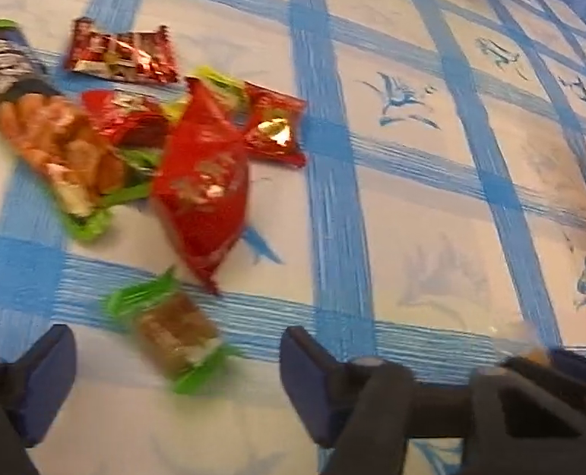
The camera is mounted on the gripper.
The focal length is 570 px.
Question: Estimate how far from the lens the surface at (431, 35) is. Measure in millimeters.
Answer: The camera is 412 millimeters from the surface at (431, 35).

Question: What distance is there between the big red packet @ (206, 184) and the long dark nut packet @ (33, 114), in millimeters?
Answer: That's roughly 72 millimeters.

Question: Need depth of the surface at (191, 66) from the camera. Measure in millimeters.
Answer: Around 279 millimeters.

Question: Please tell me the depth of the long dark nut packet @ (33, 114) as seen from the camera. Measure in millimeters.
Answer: It's 189 millimeters away.

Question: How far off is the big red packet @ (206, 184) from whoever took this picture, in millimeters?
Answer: Depth: 182 millimeters.

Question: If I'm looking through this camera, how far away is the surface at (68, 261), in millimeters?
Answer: The surface at (68, 261) sits about 187 millimeters away.

